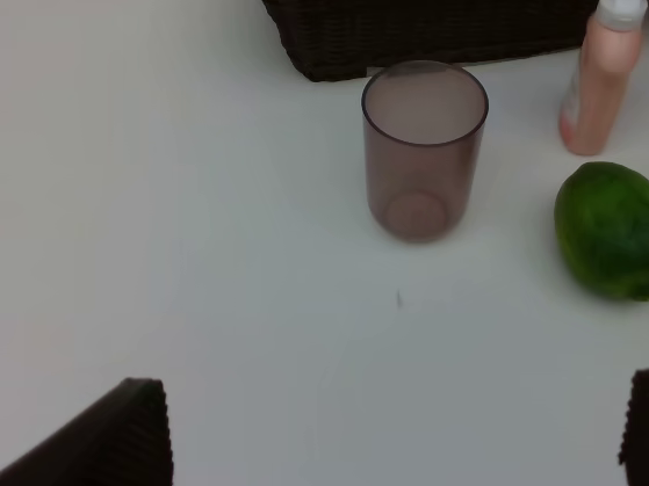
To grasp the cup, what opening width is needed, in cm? 6.7 centimetres
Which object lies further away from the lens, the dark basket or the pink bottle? The dark basket
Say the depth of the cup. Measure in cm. 39.0 centimetres
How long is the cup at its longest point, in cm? 11.5 centimetres
